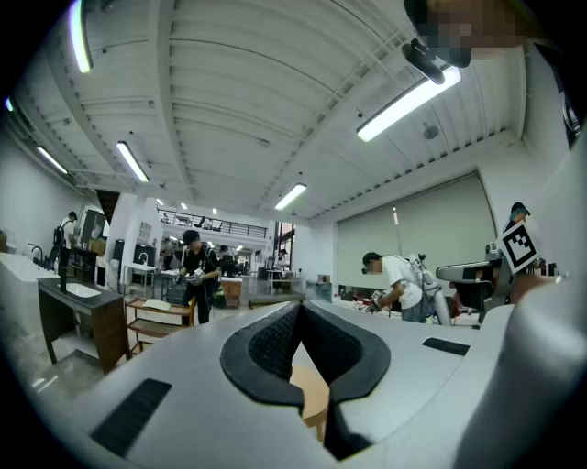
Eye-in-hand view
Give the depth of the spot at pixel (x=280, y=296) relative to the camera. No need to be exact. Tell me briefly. 3.8 m.
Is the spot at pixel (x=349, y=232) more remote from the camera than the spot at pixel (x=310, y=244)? nope
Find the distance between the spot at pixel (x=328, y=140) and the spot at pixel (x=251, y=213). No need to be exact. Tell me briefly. Roughly 2.8 m.
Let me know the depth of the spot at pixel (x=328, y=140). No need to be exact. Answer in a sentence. It's about 1.6 m away.
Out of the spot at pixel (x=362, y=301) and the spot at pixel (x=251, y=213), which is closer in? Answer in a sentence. The spot at pixel (x=362, y=301) is closer.
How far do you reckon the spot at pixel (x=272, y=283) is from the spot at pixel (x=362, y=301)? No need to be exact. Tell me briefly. Roughly 2.7 m in a straight line.
